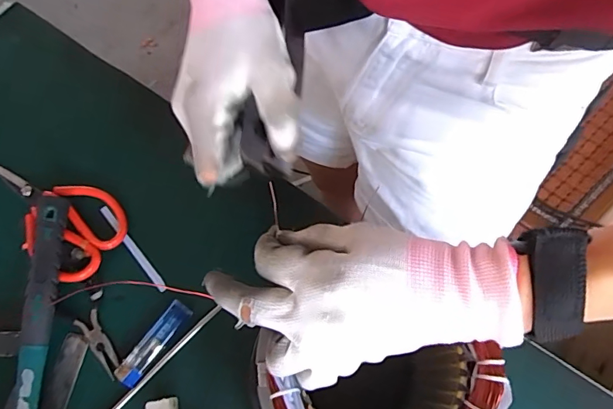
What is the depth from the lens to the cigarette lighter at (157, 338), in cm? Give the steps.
Edges: (184, 304), (120, 383)
Physical size parallel to the image plane ≈ 9.4 cm
Apparent size = √((184 - 120)² + (383 - 304)²) = 102 px
Focal length ≈ 460 px
Depth = focal length · physical size / apparent size = 460 · 9.4 / 102 = 42.4 cm
